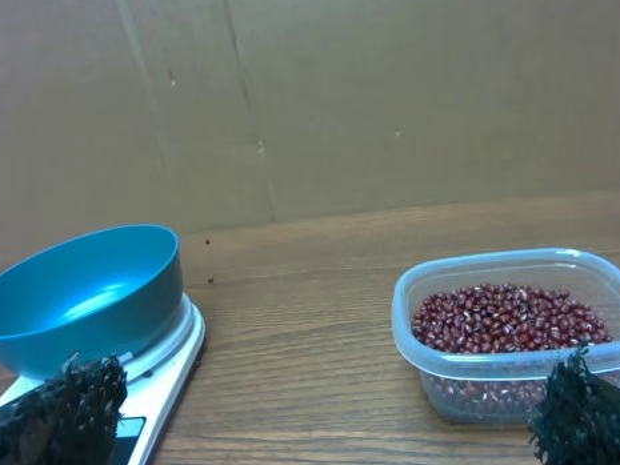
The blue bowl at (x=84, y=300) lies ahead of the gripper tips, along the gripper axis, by eleven inches.
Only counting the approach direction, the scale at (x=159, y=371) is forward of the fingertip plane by eight inches.
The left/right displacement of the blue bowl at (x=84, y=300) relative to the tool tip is ten inches left.
